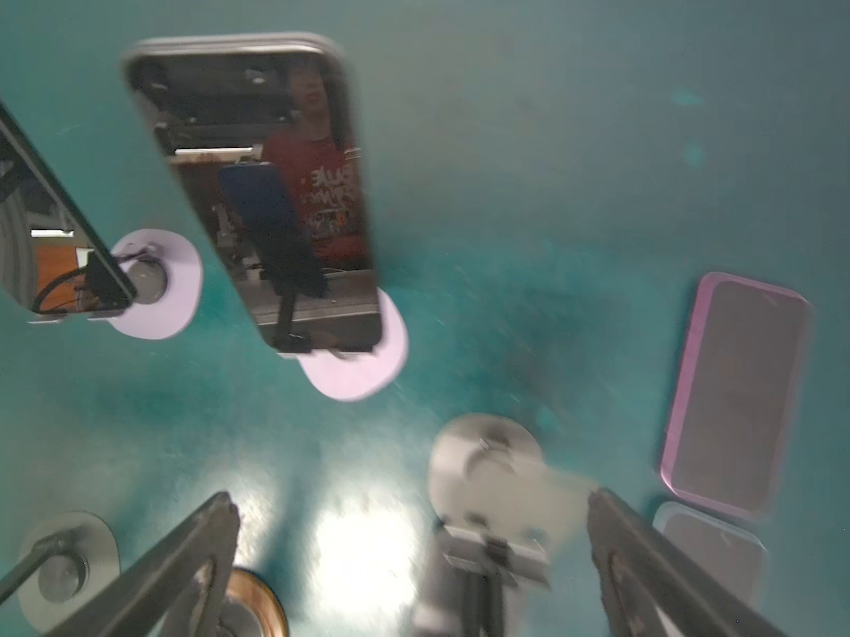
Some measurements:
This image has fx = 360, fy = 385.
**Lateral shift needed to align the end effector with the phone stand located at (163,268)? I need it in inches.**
Approximately 7.6 in left.

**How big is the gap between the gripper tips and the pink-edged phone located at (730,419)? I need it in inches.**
Looks like 11.3 in.

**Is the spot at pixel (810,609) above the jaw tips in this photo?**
No.

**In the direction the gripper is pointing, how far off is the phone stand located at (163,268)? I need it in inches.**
About 8.3 in, forward only.

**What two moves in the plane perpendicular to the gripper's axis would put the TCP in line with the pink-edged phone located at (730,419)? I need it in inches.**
Shift 9.3 in right and 3.5 in down.

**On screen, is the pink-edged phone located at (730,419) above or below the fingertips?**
In the camera image, the pink-edged phone located at (730,419) is above the fingertips.

